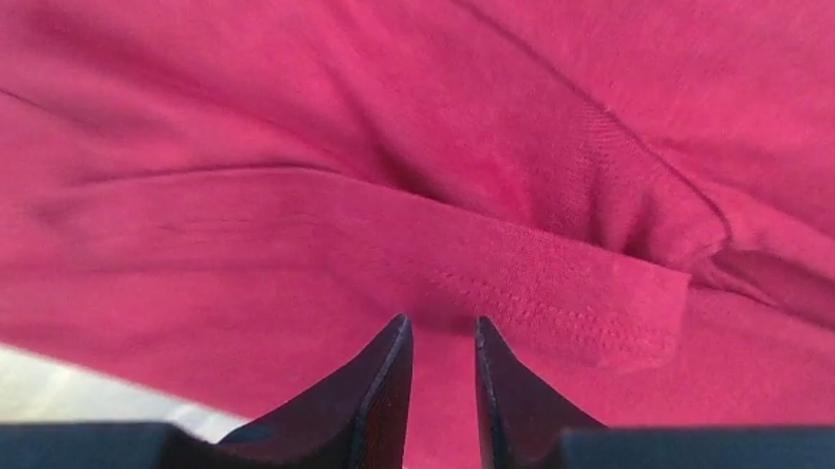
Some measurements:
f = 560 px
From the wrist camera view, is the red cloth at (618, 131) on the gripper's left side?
Nope
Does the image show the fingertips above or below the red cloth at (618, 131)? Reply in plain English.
In the image, the fingertips are below the red cloth at (618, 131).
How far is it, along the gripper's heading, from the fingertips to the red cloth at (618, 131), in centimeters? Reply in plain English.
5.6 cm forward.
